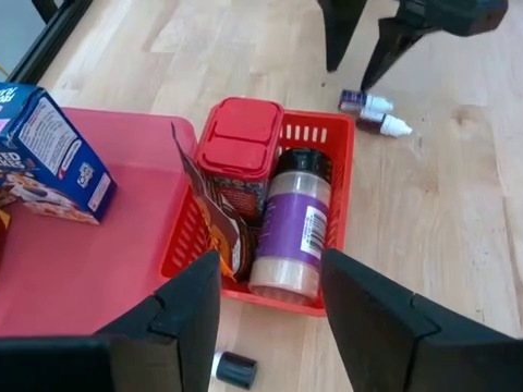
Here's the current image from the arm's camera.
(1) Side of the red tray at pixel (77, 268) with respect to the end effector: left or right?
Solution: From what I can see, left.
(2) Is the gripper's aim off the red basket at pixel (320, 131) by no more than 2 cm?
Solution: No.
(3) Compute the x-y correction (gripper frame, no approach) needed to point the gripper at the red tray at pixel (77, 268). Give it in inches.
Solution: You'd move 5.6 in to the left and 4.0 in down.
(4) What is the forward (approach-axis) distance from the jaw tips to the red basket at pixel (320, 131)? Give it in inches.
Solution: Still 7.3 in.
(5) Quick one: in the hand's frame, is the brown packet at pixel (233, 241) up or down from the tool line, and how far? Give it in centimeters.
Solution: Go 2.9 cm down.
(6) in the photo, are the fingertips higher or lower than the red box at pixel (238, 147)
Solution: In the photo, the fingertips appear lower than the red box at pixel (238, 147).
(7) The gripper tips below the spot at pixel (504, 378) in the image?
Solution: No.
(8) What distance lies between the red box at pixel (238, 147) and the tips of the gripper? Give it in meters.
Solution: My estimate: 0.133 m.
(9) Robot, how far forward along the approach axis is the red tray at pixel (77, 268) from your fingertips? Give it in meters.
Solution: Something like 0.162 m.
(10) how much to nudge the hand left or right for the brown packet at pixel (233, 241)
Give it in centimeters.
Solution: Around 1.1 cm to the left.
